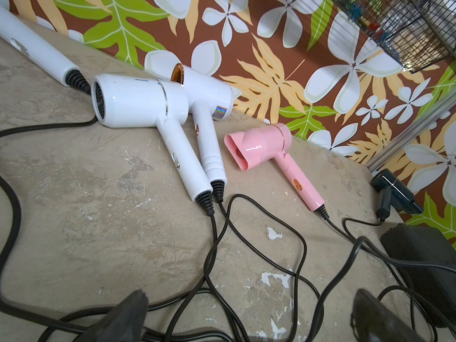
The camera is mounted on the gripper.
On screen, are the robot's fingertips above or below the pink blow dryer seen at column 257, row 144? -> below
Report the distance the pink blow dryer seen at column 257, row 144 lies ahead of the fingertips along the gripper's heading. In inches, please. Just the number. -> 12.1
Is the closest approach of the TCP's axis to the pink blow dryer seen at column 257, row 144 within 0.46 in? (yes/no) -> no
